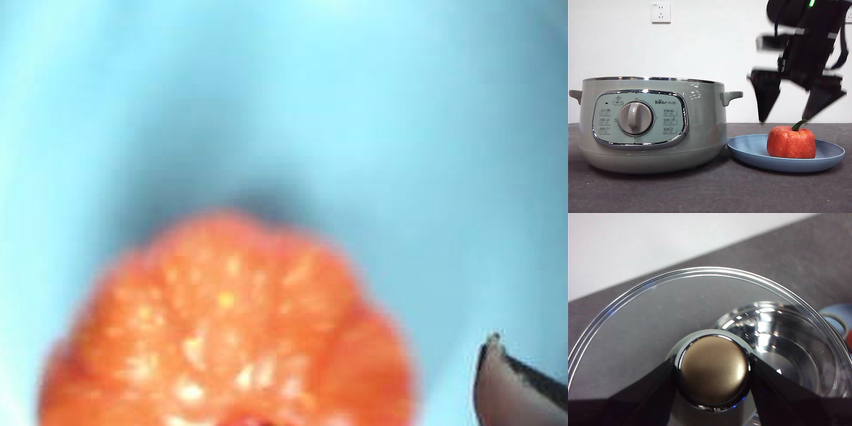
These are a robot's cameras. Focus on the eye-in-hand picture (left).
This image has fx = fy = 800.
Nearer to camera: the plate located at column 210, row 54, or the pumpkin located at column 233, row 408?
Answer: the pumpkin
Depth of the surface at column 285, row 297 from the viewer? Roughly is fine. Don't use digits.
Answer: six inches
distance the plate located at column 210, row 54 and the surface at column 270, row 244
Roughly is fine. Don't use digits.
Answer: three inches
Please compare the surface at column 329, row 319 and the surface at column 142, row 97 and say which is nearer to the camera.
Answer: the surface at column 329, row 319
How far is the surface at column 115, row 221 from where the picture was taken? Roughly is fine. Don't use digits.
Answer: eight inches
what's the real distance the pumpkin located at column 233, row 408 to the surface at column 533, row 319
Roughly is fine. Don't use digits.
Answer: four inches
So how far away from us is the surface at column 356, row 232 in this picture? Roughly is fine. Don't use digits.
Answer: eight inches
